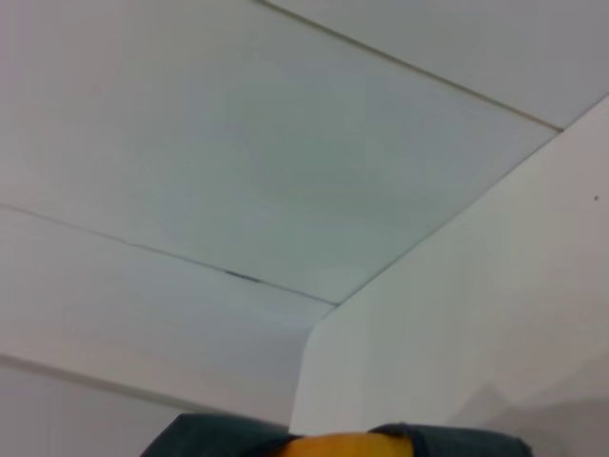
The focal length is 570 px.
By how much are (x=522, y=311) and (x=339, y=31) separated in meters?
0.203

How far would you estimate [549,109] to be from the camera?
0.376 m

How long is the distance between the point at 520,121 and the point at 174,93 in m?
0.238

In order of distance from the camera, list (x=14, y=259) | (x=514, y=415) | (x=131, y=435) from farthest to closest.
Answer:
(x=131, y=435)
(x=14, y=259)
(x=514, y=415)

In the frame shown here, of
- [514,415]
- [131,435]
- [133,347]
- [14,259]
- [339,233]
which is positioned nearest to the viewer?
[514,415]

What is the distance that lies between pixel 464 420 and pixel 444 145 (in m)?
0.188

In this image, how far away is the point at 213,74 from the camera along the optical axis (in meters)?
0.387

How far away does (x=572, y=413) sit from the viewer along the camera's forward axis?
0.943ft

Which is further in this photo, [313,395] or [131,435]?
[131,435]

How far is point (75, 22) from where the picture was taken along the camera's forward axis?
1.201 feet

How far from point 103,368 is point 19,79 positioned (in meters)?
0.811

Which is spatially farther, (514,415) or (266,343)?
(266,343)

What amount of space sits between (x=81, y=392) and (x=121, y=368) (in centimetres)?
25.2

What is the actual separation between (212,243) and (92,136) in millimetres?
168

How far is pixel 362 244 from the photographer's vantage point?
548 millimetres

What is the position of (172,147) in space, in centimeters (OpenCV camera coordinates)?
(-11.0, -6.6, 46.1)

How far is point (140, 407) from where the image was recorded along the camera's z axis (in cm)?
128.7

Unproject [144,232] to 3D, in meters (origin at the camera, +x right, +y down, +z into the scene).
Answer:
(-0.170, 0.002, 0.591)

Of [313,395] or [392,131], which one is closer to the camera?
[392,131]

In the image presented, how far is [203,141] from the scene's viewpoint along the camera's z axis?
0.448 m

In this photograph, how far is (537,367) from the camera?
0.324 m

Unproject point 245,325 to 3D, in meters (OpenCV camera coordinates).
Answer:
(-0.088, 0.126, 0.768)

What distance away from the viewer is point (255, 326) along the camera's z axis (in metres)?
0.766
